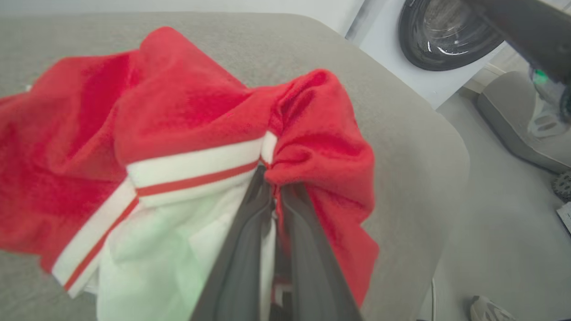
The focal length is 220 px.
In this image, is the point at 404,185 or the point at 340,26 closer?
the point at 404,185

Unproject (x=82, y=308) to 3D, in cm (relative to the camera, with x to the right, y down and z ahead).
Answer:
(-10.1, 7.5, 10.6)

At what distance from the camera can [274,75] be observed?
0.944 ft

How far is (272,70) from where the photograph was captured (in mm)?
293

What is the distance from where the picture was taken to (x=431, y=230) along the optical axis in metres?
0.244

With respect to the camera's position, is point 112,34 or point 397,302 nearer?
point 397,302

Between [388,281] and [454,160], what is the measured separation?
27.1 centimetres

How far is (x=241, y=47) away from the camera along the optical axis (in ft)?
1.008

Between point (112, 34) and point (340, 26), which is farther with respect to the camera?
point (340, 26)

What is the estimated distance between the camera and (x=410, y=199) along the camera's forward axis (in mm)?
261

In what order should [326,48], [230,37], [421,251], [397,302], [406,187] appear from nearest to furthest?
1. [397,302]
2. [421,251]
3. [406,187]
4. [230,37]
5. [326,48]

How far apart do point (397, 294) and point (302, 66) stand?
0.299 m

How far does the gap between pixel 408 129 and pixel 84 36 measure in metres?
0.434

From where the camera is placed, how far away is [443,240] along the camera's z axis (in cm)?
24.1

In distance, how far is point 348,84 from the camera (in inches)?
13.97

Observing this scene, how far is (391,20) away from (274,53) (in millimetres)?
653

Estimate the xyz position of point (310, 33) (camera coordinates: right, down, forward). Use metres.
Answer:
(0.051, -0.262, 0.449)

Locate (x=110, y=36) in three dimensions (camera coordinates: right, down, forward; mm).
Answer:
(-193, -137, 232)

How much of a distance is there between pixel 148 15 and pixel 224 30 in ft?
0.331

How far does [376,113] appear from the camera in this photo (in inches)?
13.24

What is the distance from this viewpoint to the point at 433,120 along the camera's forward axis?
41.4 cm

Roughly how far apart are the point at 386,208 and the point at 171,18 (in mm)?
371

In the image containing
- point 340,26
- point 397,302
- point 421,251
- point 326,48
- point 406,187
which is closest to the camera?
point 397,302
